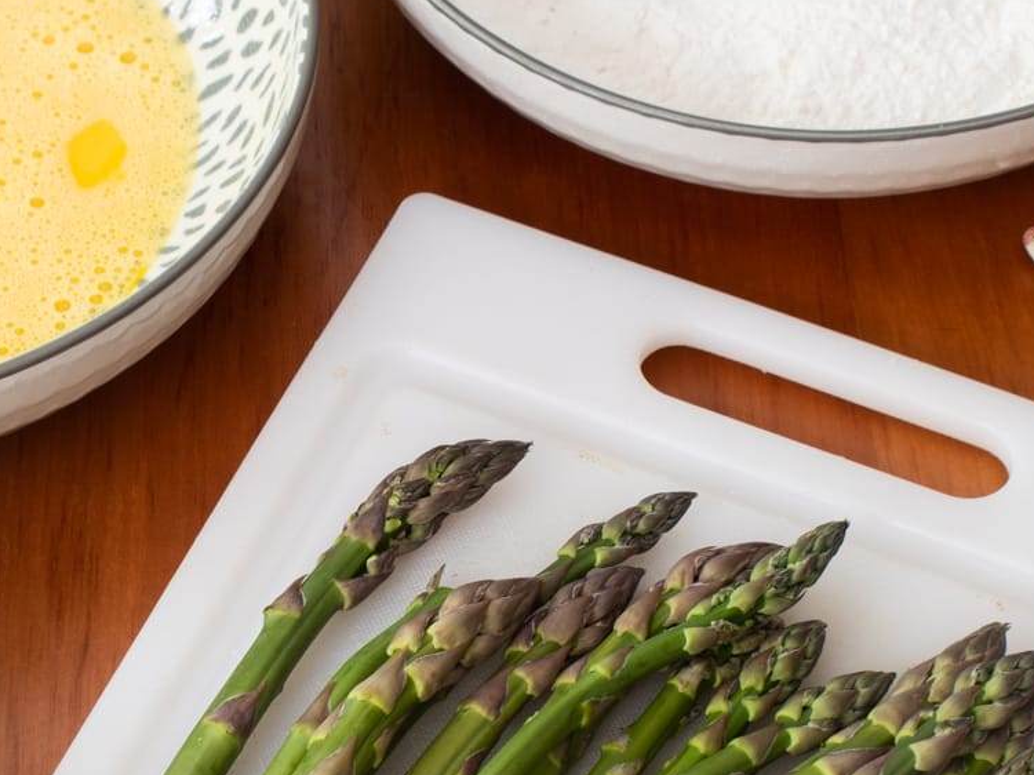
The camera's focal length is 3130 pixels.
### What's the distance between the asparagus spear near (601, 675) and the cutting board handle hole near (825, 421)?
11.7 cm

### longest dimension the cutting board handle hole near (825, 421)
8.6 cm

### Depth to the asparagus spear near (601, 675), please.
63.7 cm

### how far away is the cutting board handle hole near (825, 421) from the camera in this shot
72.0 cm

